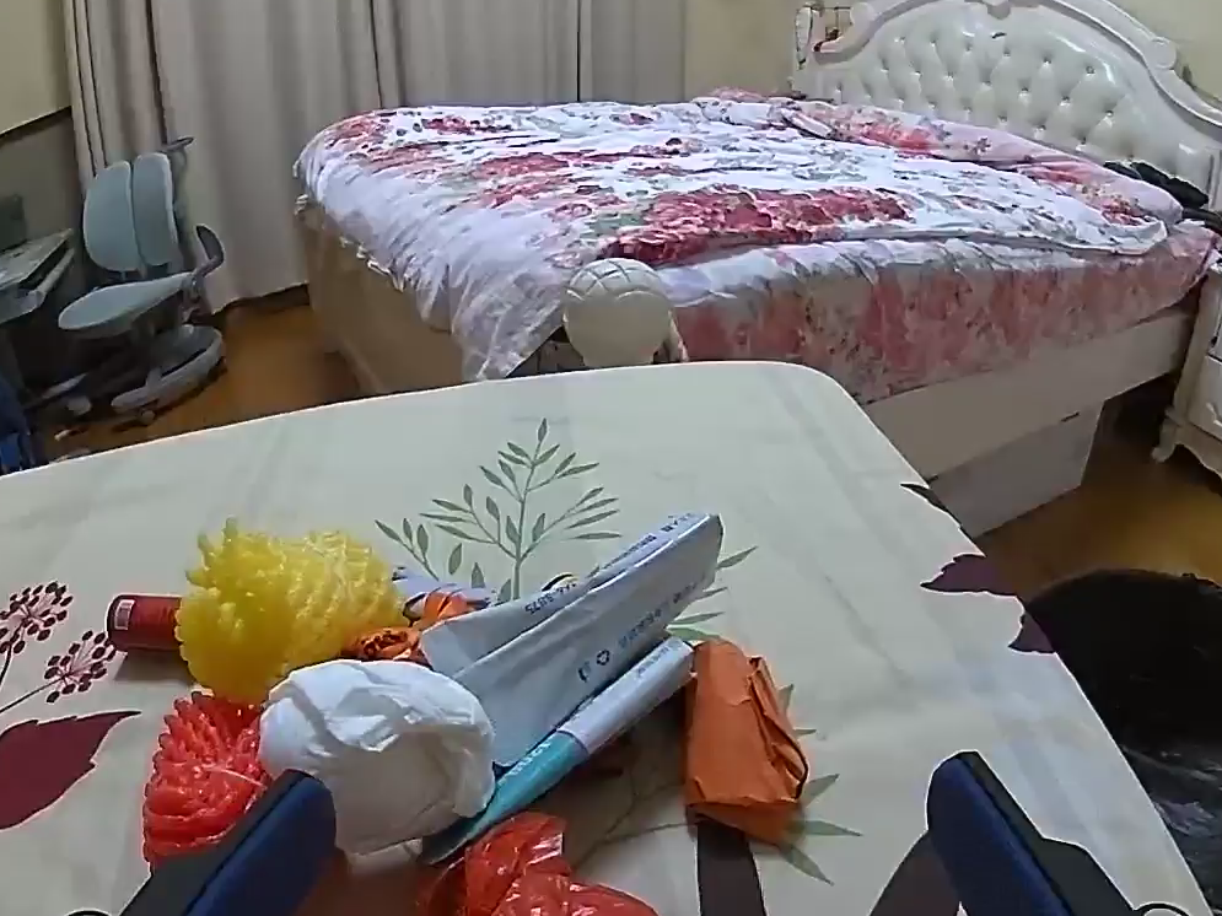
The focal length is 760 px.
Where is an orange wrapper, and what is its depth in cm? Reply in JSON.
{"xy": [744, 759], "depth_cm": 20.1}
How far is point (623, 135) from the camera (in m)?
1.471
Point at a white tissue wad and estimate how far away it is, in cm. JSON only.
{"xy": [389, 737], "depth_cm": 15.7}
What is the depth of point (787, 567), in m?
0.299
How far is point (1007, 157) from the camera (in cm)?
145.0
